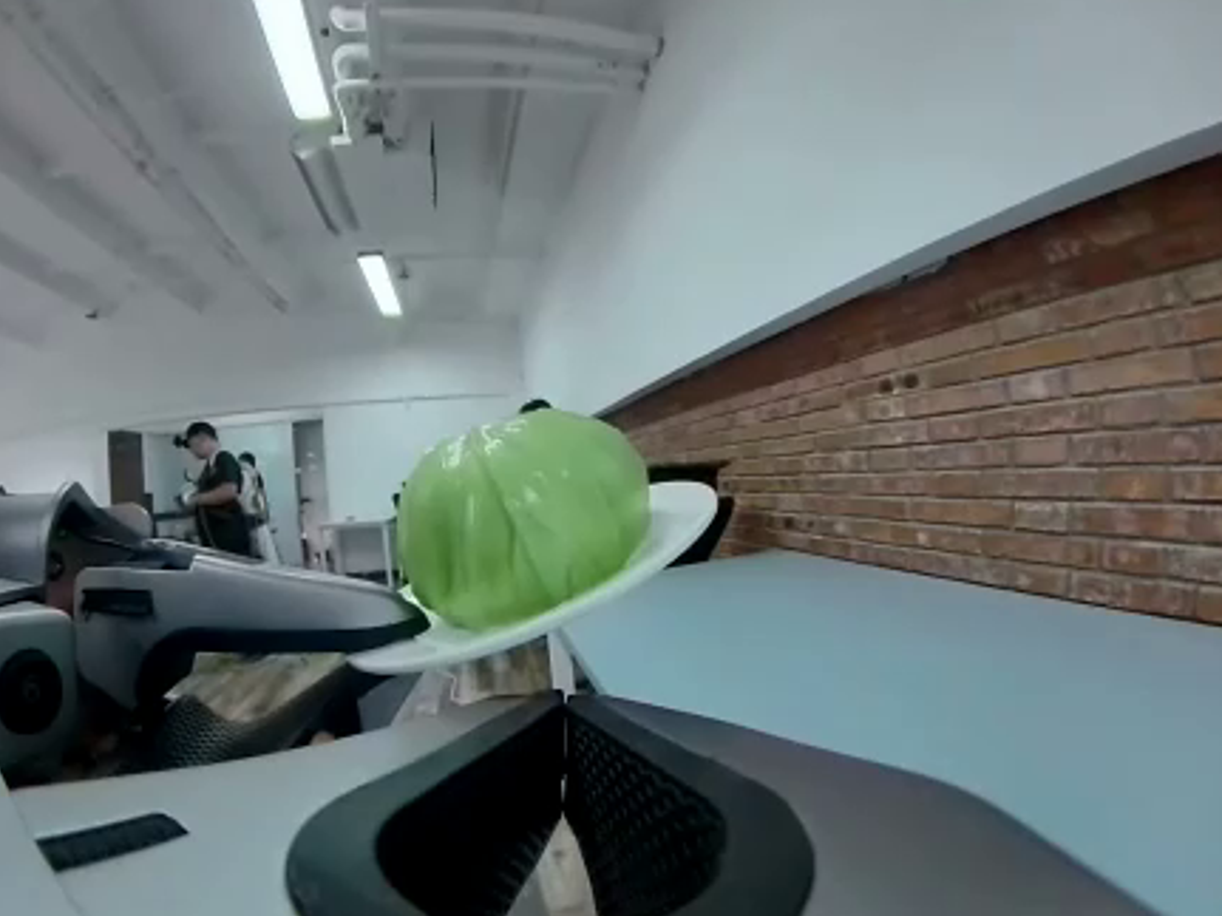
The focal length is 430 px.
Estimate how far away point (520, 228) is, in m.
3.078
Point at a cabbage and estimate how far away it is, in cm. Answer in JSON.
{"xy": [520, 511], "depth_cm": 12.5}
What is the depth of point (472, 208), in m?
2.780
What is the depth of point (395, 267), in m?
3.255
